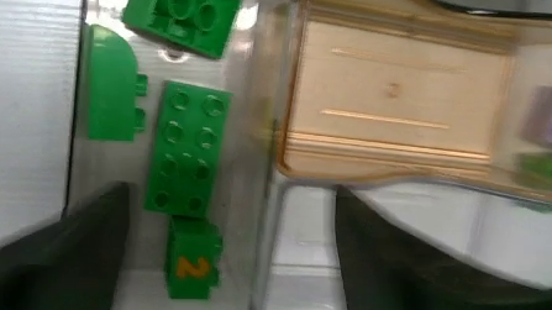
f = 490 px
Input: In a 1x2 grid whose cells are indexed by decreasing x, which cell contains the green brick at (189, 129), column 1 or column 0?
(1) column 1 (2) column 0
Output: 1
Input: If you pull the green lego at (178, 3) toward the centre of the photo, on which side of it are you, left or right?
(1) left (2) right
Output: 2
Input: Would a line sliding down from the top of the photo reach the green lego at (178, 3) before the green brick at (189, 129)?
(1) no (2) yes
Output: 2
